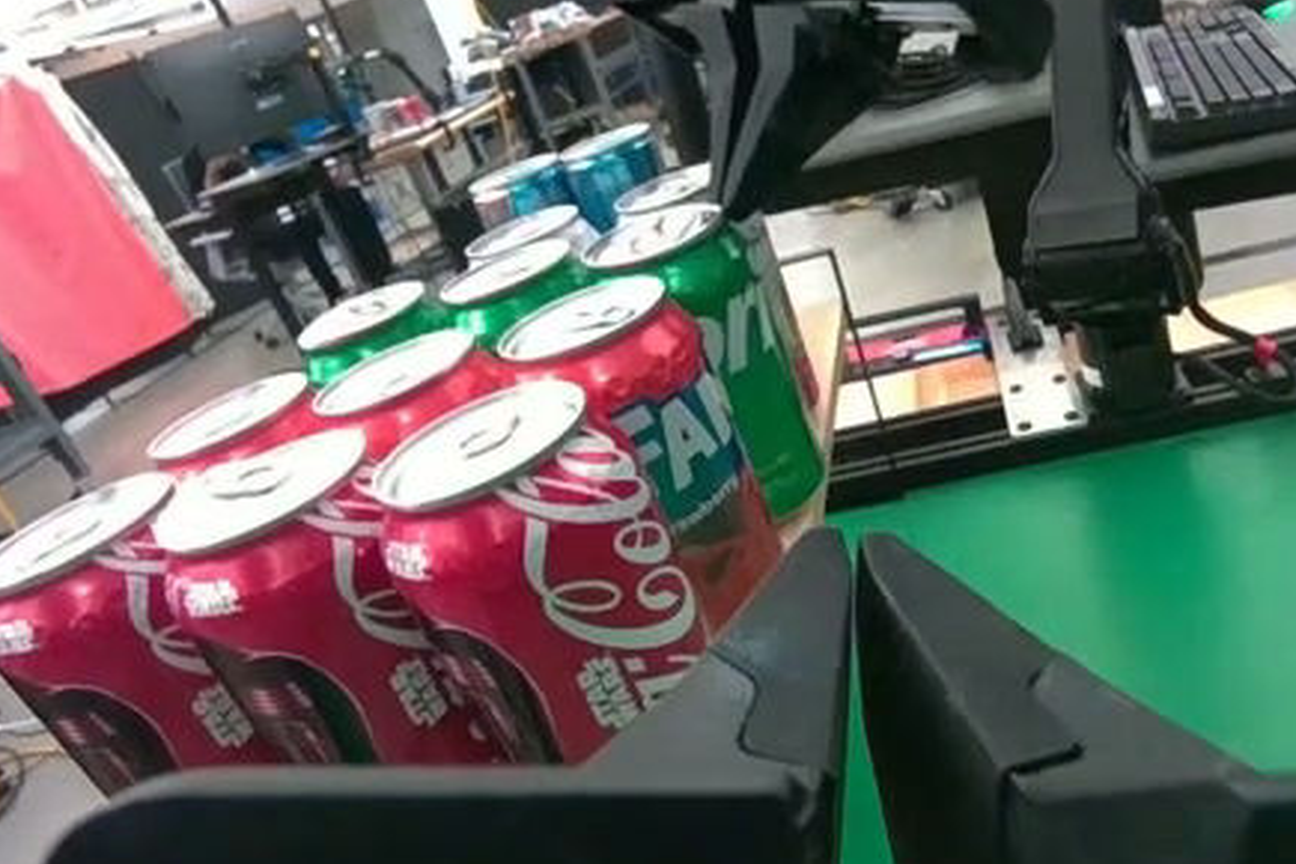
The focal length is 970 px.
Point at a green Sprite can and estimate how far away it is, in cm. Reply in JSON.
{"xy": [677, 245], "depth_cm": 33.0}
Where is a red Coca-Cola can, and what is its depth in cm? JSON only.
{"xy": [87, 648], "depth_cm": 24.5}
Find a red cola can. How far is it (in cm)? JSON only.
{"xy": [612, 338], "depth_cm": 27.3}
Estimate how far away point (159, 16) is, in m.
4.641
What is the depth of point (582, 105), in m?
4.975
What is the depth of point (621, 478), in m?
0.223
